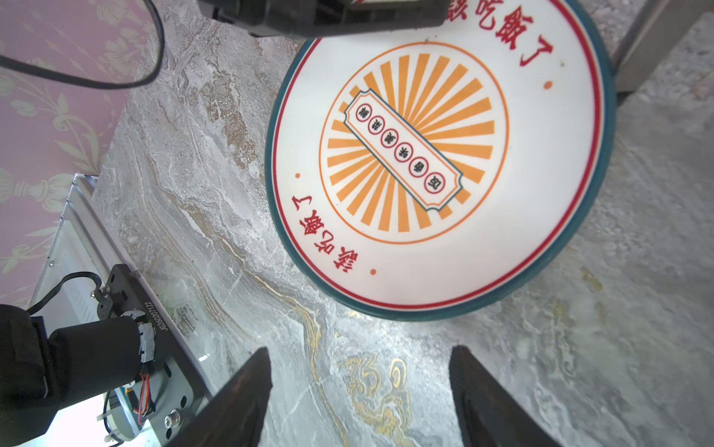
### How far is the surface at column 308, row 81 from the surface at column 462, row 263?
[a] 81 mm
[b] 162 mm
b

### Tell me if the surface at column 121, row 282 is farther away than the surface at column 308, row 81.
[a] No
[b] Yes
b

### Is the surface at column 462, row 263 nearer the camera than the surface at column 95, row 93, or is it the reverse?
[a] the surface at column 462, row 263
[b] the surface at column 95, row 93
a

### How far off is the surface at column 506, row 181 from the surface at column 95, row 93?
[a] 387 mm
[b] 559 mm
b

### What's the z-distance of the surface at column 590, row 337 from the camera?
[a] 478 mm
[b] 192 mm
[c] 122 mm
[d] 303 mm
c

